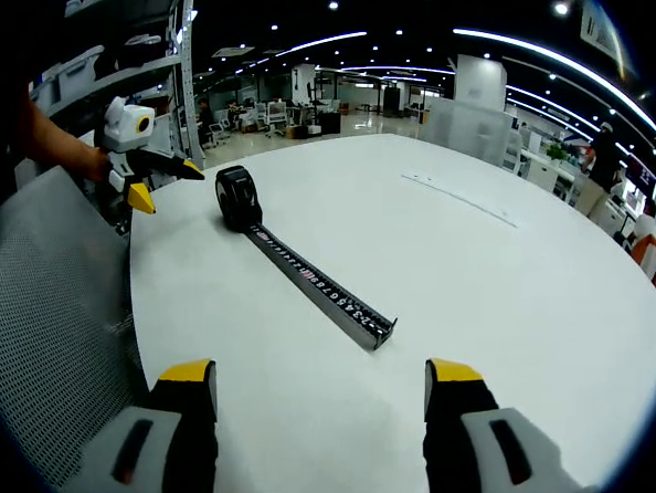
[request] What is the depth value of the spot at (162, 295)?
Options: 4.9 inches | 15.4 inches | 8.7 inches | 2.8 inches
[reply] 8.7 inches
[request] What is the depth value of the spot at (292, 307)?
Options: 32.8 inches | 8.6 inches | 16.8 inches
[reply] 8.6 inches
[request] What is the depth value of the spot at (320, 101)?
Options: 18.2 inches | 86.7 inches | 189.2 inches | 39.7 inches
[reply] 189.2 inches
[request] What is the depth value of the spot at (223, 77)?
Options: 181.4 inches | 356.6 inches | 92.3 inches
[reply] 181.4 inches
[request] What is the depth value of the spot at (507, 198)?
Options: 29.5 inches | 19.0 inches
[reply] 19.0 inches
